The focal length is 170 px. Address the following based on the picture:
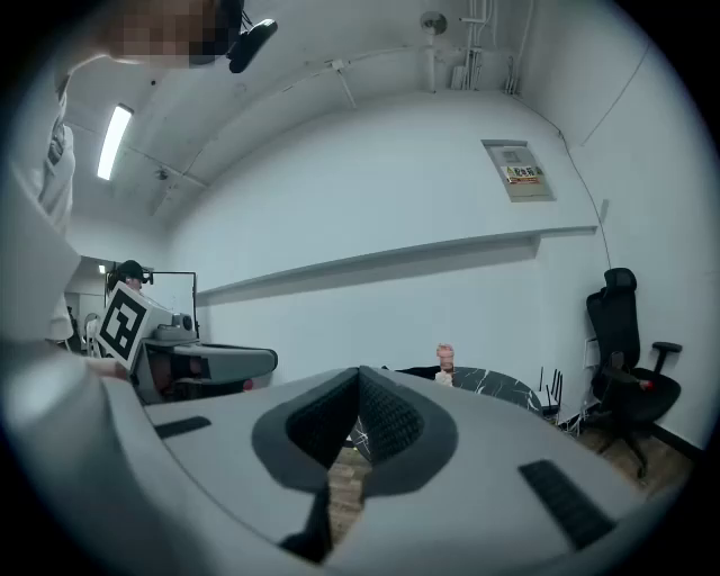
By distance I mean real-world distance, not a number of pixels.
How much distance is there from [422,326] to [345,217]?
84.8 cm

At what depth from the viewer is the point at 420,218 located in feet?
3.018

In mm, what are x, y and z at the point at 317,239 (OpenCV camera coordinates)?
(-278, -313, 1104)

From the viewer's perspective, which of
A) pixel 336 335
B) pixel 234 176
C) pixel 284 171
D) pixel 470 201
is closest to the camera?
pixel 470 201

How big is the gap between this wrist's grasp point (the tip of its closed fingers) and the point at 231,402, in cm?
7.2

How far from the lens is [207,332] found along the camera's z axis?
1632 mm

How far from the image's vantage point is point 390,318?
1.066m

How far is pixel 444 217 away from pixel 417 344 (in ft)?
2.560

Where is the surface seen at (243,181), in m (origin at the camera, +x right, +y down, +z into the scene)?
(-1.271, -1.145, 1.487)

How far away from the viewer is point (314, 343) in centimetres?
120.0

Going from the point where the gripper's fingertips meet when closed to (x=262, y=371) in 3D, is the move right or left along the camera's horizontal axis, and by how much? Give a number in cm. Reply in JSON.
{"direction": "left", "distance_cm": 9.1}

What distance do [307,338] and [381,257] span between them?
800 millimetres

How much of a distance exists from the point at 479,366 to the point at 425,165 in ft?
4.351

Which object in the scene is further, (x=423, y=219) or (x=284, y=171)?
(x=284, y=171)

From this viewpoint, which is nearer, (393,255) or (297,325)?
(393,255)

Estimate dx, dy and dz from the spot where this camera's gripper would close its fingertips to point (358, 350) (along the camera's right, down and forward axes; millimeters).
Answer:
(1, 384, 998)

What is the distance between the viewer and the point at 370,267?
113.8 cm

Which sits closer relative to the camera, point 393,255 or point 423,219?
point 423,219

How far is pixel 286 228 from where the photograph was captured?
120.2cm

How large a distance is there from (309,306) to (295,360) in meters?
0.456

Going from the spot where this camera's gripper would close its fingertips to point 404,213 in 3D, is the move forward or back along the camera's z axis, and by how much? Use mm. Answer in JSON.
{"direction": "forward", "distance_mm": 843}

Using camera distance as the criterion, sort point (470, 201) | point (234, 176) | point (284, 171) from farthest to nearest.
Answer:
1. point (234, 176)
2. point (284, 171)
3. point (470, 201)

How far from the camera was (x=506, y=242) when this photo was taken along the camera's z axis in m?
0.893

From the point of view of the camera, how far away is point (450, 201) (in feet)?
2.878

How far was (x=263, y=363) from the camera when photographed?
0.151 m

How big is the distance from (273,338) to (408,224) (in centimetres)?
133.9

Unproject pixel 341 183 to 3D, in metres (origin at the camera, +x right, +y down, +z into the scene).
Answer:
(-0.126, -0.724, 1.102)
